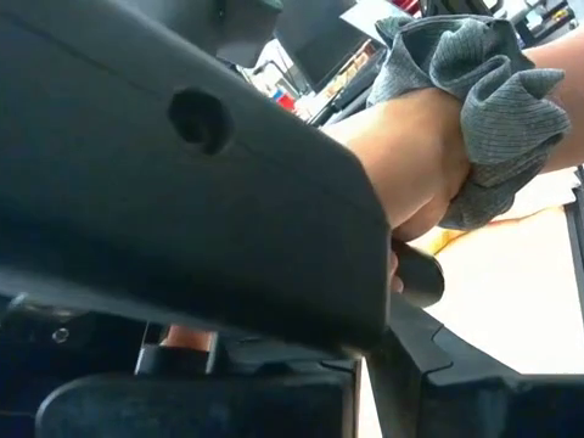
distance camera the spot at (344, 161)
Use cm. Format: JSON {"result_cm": 6}
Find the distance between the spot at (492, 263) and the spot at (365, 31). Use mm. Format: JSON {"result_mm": 971}
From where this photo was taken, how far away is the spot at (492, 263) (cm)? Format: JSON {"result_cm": 40}
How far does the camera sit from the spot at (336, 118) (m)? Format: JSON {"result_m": 1.14}
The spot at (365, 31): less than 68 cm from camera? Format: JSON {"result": false}
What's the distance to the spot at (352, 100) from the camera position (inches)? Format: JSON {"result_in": 44}
